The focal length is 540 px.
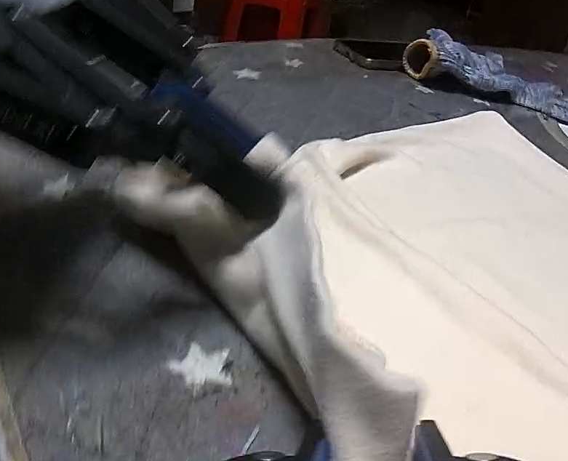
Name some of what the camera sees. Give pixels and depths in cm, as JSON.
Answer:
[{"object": "dark phone", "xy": [373, 51], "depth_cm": 54.8}, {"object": "garment", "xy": [518, 272], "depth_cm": 25.7}]

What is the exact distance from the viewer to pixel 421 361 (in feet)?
0.627

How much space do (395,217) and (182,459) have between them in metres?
0.173

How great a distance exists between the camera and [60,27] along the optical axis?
165 millimetres

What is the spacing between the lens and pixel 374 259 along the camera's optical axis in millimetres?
231

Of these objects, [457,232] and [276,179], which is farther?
[457,232]

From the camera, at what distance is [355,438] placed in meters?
0.124

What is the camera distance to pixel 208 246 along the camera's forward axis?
0.714 ft

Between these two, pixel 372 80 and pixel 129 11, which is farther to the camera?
pixel 372 80

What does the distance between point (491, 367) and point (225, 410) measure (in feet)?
0.328

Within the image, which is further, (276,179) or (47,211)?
(47,211)

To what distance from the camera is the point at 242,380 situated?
7.67 inches

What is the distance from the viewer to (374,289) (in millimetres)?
218

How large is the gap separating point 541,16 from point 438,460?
425.4 centimetres

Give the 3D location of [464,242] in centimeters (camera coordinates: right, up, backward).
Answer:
(9.4, -0.5, -27.4)

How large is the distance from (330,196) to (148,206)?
0.286ft

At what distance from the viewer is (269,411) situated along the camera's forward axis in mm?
184

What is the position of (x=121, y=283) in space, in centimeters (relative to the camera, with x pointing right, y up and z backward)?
(-7.2, -2.2, -23.1)
